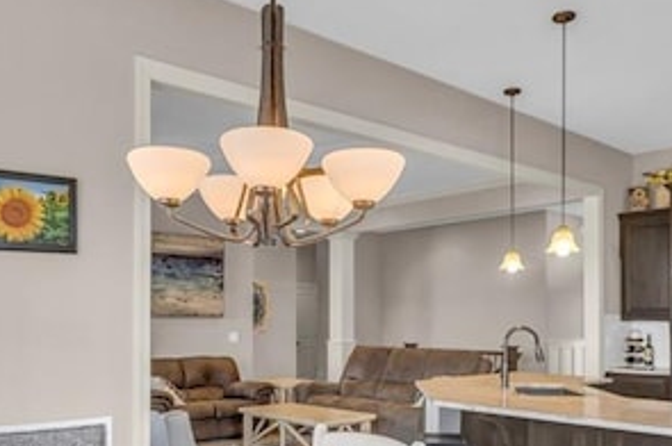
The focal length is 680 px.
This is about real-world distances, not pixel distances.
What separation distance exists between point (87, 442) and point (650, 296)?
5381 millimetres

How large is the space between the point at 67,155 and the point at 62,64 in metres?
0.37

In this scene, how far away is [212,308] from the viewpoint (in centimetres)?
781

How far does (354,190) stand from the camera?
1941 mm

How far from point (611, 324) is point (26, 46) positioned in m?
5.43

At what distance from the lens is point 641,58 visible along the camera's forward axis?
431 cm

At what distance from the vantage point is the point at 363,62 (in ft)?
13.7

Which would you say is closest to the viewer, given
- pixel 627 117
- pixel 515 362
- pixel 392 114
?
pixel 392 114

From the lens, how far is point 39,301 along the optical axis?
2726mm

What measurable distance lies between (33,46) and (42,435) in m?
1.59

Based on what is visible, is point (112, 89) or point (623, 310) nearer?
point (112, 89)

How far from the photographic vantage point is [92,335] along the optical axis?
2.86 m

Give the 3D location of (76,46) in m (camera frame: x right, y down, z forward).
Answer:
(-1.09, -0.72, 2.97)

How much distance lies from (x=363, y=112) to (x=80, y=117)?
1.71 meters

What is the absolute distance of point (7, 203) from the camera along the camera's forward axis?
268 cm

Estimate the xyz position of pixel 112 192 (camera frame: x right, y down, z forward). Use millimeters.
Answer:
(-978, -122, 2998)

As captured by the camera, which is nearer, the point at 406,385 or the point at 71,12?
the point at 71,12

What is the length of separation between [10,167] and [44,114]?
0.27m

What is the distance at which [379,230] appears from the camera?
30.5 feet

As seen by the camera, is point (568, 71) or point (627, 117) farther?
point (627, 117)

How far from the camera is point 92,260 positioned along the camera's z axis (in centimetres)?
290

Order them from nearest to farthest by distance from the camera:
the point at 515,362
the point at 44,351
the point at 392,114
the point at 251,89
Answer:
the point at 44,351 → the point at 251,89 → the point at 392,114 → the point at 515,362

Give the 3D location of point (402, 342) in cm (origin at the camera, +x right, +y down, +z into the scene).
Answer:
(100, 186, 1030)
